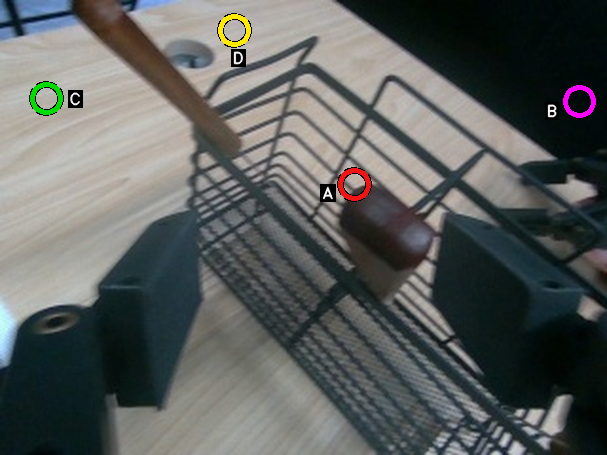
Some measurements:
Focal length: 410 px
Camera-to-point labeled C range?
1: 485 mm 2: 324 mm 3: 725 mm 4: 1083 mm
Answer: 2
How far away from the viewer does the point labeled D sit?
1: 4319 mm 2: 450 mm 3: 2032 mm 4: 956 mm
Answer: 2
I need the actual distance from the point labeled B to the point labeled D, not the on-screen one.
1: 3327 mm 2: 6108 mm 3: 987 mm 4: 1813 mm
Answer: 3
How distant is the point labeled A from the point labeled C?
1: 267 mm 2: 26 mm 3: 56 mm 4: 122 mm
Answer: 1
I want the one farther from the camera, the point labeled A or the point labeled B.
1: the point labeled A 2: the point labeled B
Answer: 2
